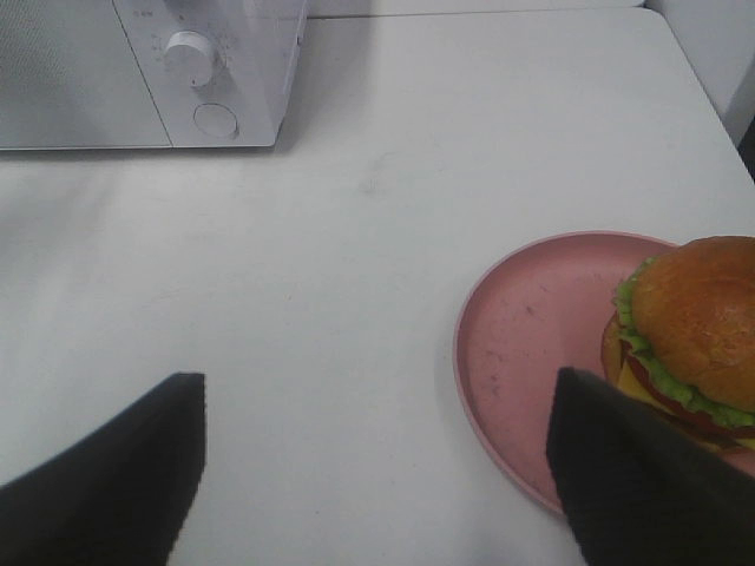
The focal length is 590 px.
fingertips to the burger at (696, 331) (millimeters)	204
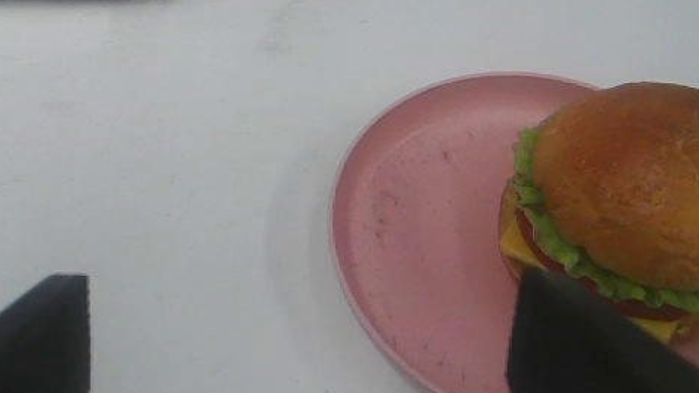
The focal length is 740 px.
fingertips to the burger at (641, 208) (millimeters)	240
